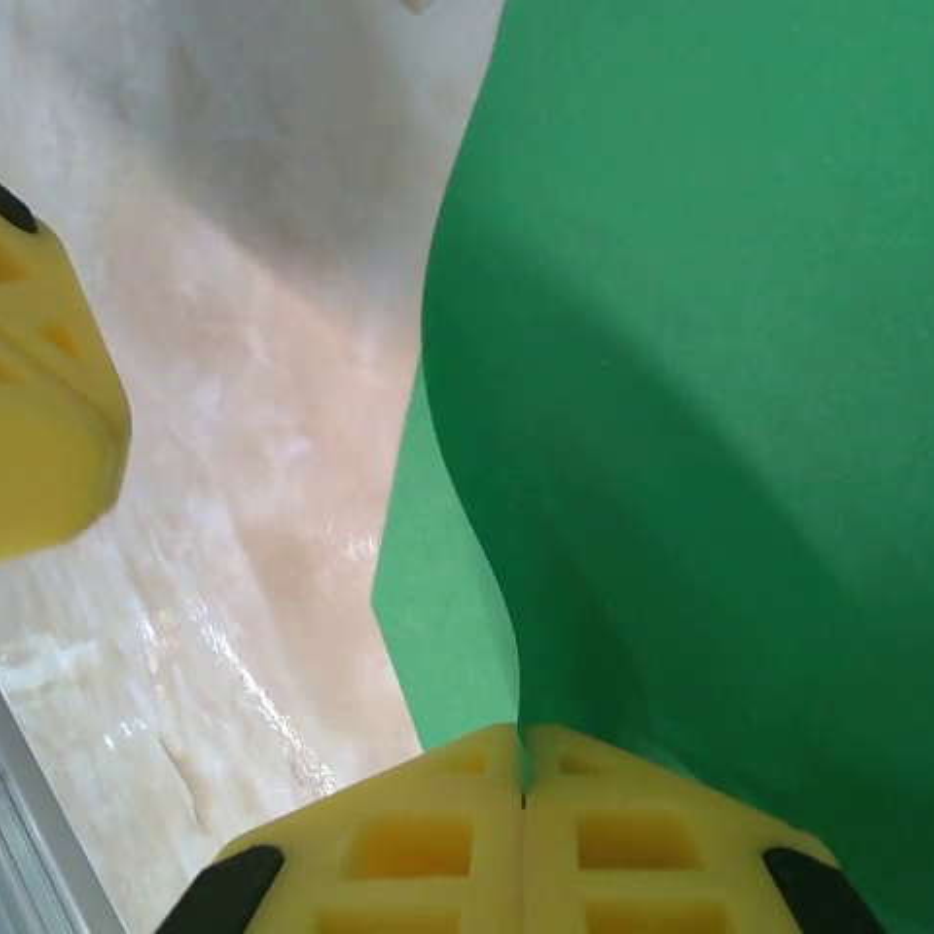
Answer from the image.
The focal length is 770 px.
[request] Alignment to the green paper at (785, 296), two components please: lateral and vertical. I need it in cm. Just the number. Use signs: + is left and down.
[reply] [-2.7, -5.4]
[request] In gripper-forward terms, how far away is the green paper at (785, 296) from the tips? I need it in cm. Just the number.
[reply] 1.3
